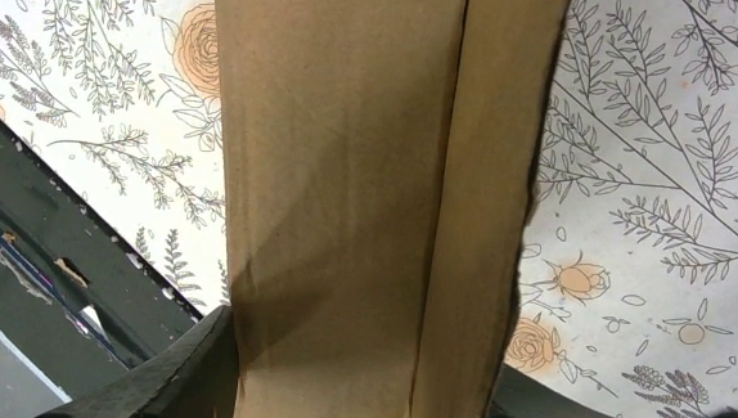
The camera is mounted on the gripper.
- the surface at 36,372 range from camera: 33.5 cm
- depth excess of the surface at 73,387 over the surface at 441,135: 21.3 cm
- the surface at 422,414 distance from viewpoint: 12.0 cm
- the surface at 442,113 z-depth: 11.4 cm
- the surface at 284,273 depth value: 13.2 cm
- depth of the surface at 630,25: 20.3 cm
